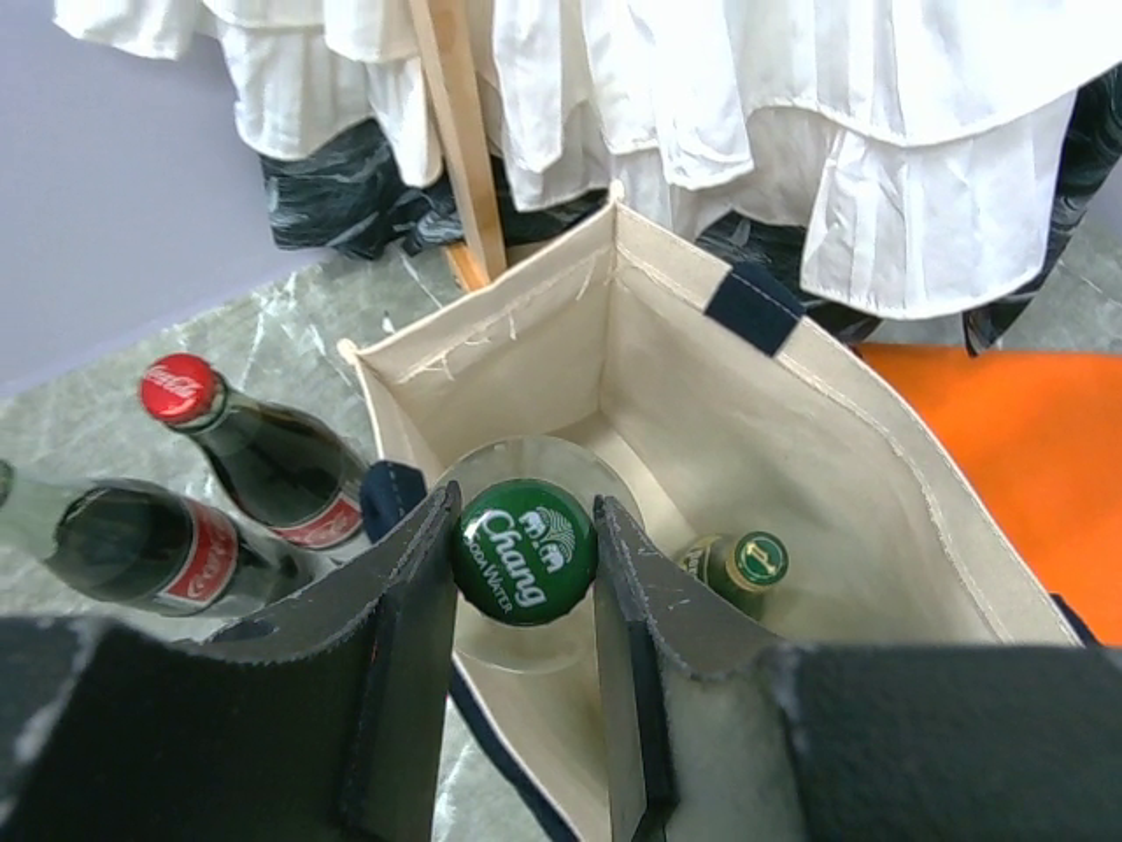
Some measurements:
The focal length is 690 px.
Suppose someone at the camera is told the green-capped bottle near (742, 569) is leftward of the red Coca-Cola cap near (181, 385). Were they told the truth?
No.
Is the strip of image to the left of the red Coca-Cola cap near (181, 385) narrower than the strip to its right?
Yes.
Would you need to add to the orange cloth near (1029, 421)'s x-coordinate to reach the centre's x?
No.
